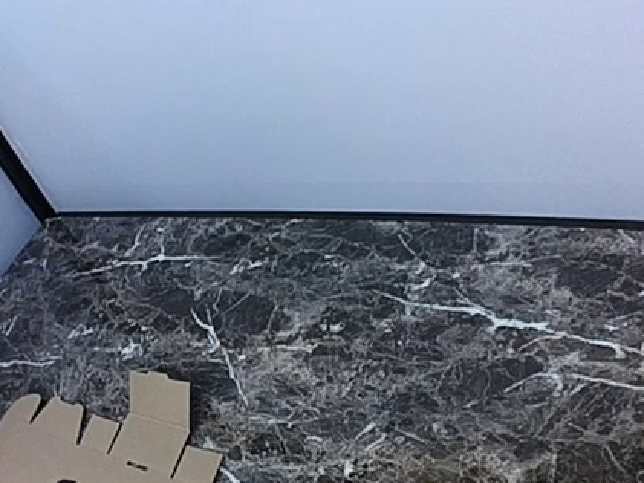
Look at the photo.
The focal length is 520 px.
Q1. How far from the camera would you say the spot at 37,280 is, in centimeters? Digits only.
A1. 78.3

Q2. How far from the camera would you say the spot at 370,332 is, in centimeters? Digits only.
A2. 54.6

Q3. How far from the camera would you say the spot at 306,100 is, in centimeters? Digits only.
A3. 61.8

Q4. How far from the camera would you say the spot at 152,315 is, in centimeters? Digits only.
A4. 65.1

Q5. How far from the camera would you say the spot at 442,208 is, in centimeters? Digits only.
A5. 66.8

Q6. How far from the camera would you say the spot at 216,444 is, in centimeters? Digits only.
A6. 49.0

